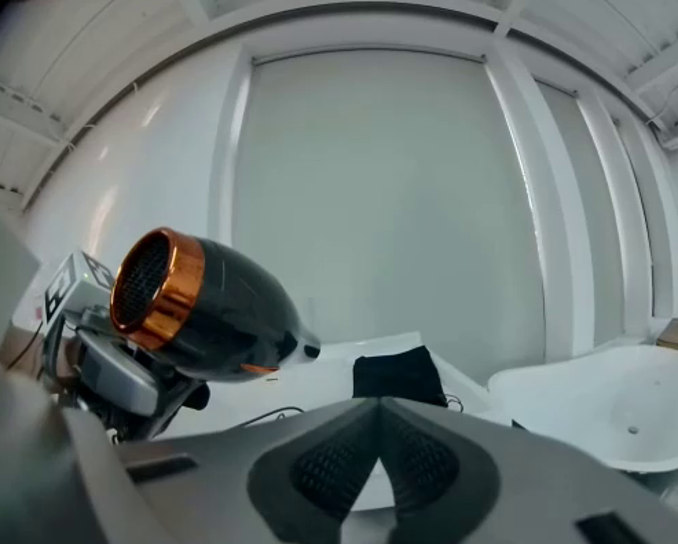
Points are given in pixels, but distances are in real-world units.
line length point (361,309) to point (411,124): 95.9 cm
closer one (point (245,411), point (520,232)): Point (245,411)
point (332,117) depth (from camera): 97.1 cm
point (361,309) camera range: 84.9 cm
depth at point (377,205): 89.0 cm
